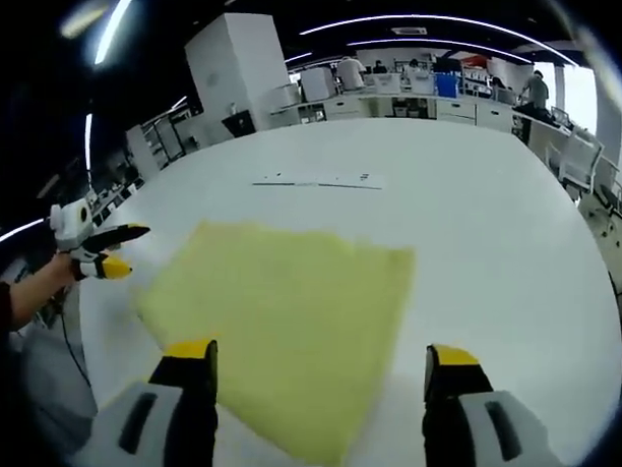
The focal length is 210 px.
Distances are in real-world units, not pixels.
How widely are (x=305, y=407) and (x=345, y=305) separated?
0.099 meters

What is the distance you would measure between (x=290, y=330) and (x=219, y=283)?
4.89 inches

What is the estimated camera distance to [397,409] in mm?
106

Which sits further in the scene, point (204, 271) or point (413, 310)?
point (204, 271)

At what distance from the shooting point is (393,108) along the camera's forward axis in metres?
3.680

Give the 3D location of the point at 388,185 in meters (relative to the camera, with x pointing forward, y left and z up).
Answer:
(0.340, -0.131, 0.082)

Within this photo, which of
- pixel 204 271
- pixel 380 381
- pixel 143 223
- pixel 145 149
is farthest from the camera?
pixel 145 149

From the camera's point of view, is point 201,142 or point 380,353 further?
point 201,142

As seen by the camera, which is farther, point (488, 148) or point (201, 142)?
point (201, 142)

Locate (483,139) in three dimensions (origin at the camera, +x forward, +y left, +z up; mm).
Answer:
(454, -524, 300)

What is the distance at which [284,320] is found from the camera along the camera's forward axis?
0.190 m

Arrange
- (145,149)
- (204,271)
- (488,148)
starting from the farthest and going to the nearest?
(145,149), (488,148), (204,271)

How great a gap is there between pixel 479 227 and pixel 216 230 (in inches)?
16.39

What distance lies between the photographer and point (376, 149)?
1.609 ft

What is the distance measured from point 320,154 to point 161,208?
569 mm

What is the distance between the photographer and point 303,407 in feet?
0.406

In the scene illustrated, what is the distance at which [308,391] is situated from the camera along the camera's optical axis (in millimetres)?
133

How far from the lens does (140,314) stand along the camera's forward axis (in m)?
0.239

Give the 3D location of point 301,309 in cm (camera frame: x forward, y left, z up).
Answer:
(19.5, 0.9, -7.3)

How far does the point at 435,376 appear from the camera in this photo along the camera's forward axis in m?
0.064

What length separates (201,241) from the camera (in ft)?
1.142

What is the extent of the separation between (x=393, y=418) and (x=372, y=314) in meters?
0.094

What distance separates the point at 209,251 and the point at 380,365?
0.287 metres
